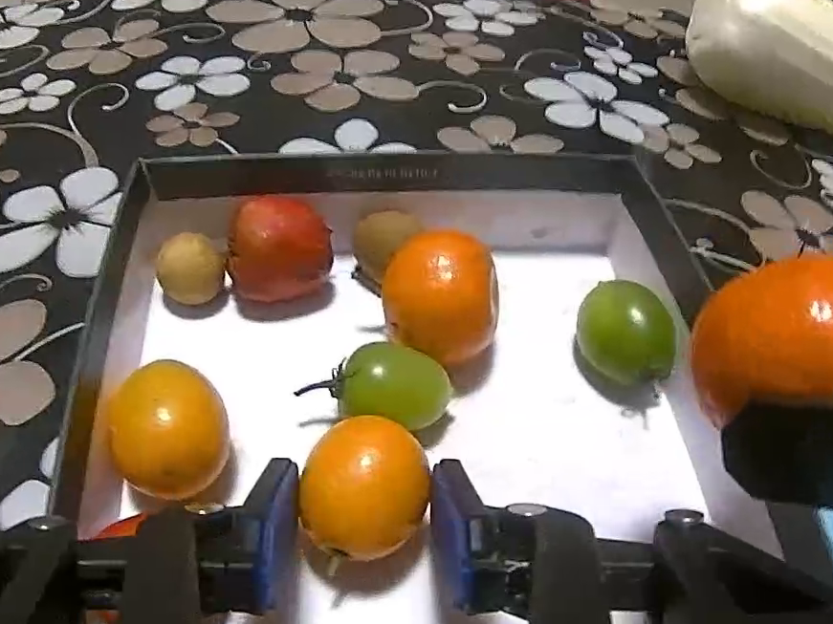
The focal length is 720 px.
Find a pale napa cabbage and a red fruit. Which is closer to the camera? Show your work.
Pale napa cabbage: pixel (774, 44), depth ≈ 31.6 cm
Red fruit: pixel (279, 238), depth ≈ 21.5 cm
Depths: 21.5 < 31.6
Closer: red fruit
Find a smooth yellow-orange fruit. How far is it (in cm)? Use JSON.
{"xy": [167, 424], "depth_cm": 16.6}
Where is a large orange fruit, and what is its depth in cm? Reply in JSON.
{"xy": [805, 325], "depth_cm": 10.2}
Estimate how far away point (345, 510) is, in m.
0.148
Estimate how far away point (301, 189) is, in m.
0.232
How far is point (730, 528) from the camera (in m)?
0.173
